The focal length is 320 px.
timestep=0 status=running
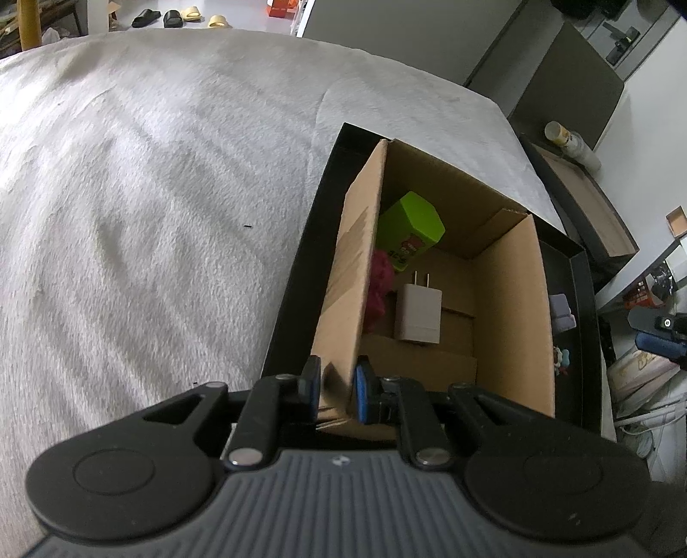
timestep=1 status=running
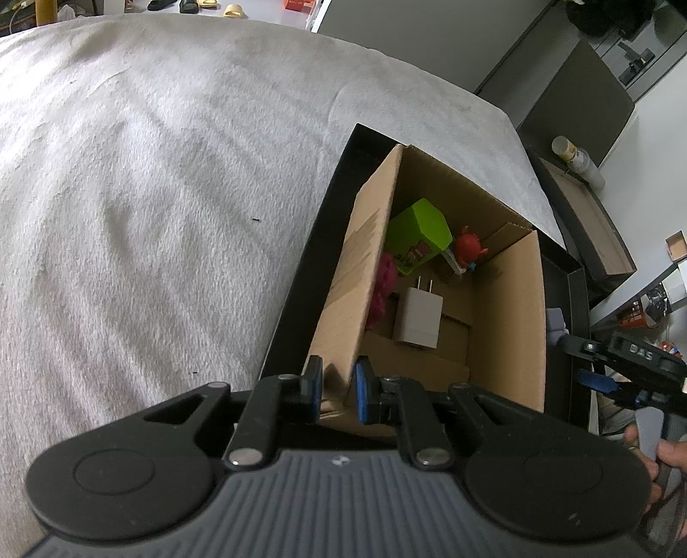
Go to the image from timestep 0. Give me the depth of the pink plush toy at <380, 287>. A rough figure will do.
Depth: 24 centimetres.
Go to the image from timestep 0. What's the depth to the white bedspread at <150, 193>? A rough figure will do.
That's 24 centimetres.
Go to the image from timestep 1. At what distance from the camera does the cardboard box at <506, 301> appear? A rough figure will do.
The camera is 26 centimetres from the cardboard box at <506, 301>.
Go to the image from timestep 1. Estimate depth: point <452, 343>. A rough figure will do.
Roughly 28 centimetres from the viewpoint.
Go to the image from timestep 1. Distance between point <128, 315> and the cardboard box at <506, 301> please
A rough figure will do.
It's about 30 centimetres.
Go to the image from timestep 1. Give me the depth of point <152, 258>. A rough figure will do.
Roughly 22 centimetres from the viewpoint.
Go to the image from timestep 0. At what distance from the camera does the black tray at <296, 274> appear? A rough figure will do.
24 centimetres or so.
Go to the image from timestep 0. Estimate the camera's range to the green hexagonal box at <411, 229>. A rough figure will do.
The depth is 23 centimetres.
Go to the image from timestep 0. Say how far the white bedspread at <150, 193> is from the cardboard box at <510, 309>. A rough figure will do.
They're about 32 centimetres apart.
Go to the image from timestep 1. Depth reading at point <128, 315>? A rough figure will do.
19 centimetres.
